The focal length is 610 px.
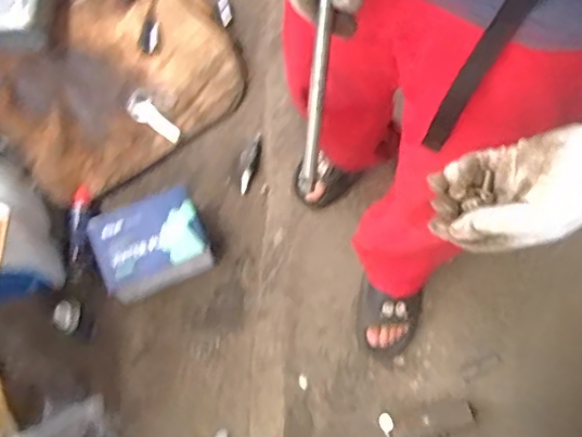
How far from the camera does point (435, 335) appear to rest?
1.200m

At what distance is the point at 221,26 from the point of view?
4.944ft

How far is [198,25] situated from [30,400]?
36.98 inches

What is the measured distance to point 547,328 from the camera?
1209mm

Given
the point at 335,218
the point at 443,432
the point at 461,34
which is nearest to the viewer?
the point at 461,34

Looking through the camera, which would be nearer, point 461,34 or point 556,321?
point 461,34

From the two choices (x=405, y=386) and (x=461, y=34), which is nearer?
(x=461, y=34)

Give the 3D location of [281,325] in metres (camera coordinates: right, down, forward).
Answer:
(-0.020, 0.219, 1.237)

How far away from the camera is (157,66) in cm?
145.4

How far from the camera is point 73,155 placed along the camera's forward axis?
137.0 cm

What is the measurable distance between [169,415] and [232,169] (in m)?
0.552

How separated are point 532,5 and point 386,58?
0.260 metres

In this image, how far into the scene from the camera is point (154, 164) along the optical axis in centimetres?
139.6

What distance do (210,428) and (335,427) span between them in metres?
0.245

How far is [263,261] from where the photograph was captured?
1305 mm

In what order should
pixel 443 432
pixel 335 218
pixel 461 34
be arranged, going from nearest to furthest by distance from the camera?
pixel 461 34 → pixel 443 432 → pixel 335 218

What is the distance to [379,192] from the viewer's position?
1.299m

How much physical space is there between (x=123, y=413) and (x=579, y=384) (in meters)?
0.890

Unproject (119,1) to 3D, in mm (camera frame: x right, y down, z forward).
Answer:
(-436, -552, 1545)

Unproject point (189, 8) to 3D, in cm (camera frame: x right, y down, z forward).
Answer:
(-25.9, -53.3, 154.2)

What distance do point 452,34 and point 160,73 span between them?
98.8 cm

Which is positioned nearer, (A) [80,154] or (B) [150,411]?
(B) [150,411]

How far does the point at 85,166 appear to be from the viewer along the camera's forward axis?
1369 mm
